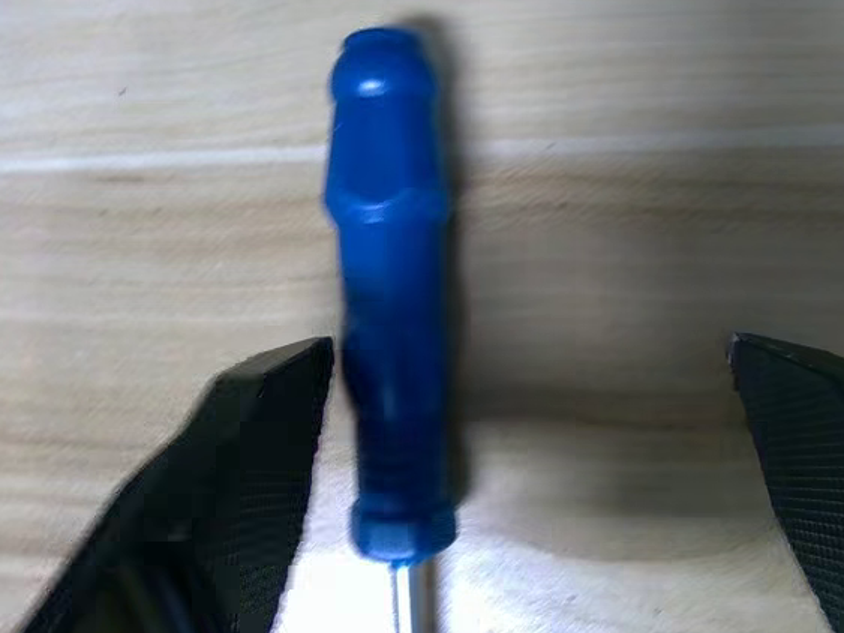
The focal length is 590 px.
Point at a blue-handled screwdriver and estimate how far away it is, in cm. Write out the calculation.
Pixel: (392, 287)
Endpoints: (384, 27), (395, 629)
Span in the image = √((395 - 384)² + (629 - 27)²) = 602 px
True span ≈ 10.6 cm
Distance from the camera = focal length · true span / span in the image = 590 · 10.6 / 602 = 10.4 cm
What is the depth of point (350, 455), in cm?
11.1
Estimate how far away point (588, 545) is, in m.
0.103
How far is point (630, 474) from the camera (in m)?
0.104
